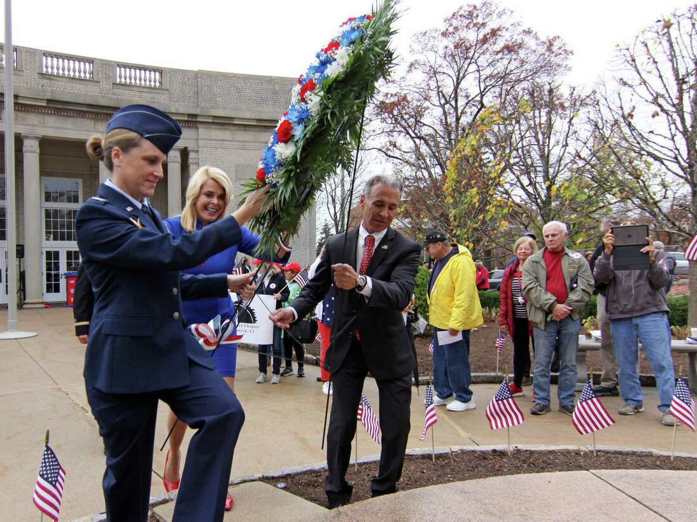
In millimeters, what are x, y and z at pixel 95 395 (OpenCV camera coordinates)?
(-1162, 618, 2433)

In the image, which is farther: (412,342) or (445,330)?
(445,330)

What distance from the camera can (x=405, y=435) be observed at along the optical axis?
342 cm

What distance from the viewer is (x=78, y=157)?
22.8 m

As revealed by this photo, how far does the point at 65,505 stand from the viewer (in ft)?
12.0

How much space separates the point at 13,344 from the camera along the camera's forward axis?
450 inches

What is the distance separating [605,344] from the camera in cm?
706

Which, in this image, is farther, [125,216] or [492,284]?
[492,284]

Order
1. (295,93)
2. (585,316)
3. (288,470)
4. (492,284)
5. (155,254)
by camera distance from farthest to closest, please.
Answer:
(492,284)
(585,316)
(288,470)
(295,93)
(155,254)

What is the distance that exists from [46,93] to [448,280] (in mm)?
18716

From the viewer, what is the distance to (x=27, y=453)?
4776 mm

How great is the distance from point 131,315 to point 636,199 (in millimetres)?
10334

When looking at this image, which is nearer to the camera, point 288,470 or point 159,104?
point 288,470

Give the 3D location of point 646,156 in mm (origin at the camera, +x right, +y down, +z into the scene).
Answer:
(5519, -1934, 9650)

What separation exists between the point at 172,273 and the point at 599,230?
14658 millimetres

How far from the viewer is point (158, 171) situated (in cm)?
255

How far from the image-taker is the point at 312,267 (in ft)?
15.4

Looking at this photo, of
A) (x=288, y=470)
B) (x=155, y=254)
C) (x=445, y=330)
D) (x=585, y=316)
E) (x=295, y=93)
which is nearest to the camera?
(x=155, y=254)

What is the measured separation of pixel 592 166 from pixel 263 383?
27.5 feet

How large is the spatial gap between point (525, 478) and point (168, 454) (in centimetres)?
247

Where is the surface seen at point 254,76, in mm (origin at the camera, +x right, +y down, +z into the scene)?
(-4062, -7965, 22716)

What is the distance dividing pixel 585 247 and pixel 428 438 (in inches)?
680

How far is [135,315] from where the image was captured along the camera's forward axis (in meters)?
2.37
